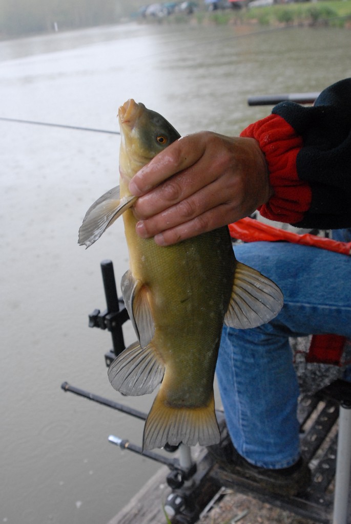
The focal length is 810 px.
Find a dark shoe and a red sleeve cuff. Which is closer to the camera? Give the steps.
Dark shoe: pixel (263, 475), depth ≈ 123.7 cm
Red sleeve cuff: pixel (281, 169), depth ≈ 101.5 cm
Compare the depths: 101.5 < 123.7
Closer to the camera: red sleeve cuff
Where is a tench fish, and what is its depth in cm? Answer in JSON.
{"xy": [176, 299], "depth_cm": 92.3}
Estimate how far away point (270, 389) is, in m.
1.17
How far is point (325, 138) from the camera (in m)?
1.05
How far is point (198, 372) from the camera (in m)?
0.97
